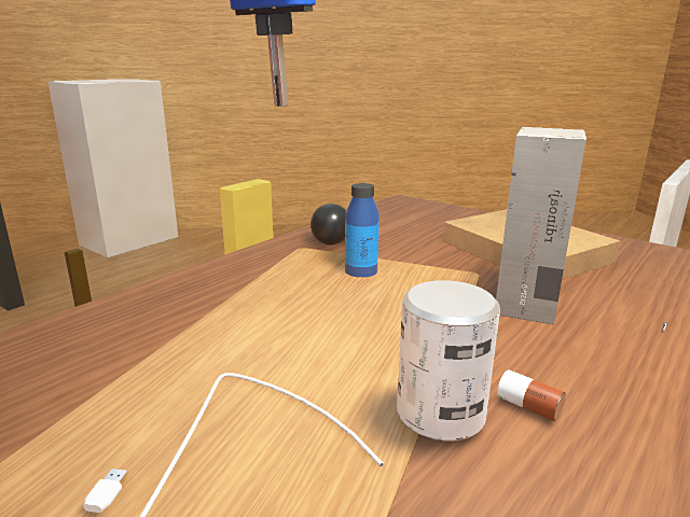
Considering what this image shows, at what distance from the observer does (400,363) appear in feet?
1.375

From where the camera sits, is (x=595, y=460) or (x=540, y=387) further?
(x=540, y=387)

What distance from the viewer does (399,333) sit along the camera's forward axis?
1.876 feet

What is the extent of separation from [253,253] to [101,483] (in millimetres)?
475

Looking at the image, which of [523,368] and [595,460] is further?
[523,368]

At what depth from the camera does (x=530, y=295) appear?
23.42 inches

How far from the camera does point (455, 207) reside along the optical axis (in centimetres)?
105.9

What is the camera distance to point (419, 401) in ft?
1.321

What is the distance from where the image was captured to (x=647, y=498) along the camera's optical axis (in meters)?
0.363

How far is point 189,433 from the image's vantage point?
16.26 inches

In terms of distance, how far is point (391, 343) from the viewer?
0.552 metres

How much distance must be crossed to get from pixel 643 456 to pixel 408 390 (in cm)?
18.6

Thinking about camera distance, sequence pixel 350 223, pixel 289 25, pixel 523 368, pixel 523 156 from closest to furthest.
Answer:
pixel 523 368
pixel 523 156
pixel 289 25
pixel 350 223

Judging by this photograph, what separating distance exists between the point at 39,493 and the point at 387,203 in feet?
2.735

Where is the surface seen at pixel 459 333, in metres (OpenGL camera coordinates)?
(0.082, -0.053, -0.372)

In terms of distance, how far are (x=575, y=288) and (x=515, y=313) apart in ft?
0.452

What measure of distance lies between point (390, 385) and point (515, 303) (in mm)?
209

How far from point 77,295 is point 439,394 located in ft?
7.197

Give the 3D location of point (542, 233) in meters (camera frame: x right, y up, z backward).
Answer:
(0.215, 0.028, -0.567)

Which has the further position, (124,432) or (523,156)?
(523,156)

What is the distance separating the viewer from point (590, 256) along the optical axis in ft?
2.418

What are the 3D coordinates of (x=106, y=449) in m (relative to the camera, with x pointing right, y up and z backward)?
(-0.183, -0.147, -0.401)

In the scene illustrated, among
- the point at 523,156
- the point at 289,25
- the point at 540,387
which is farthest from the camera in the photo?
the point at 289,25
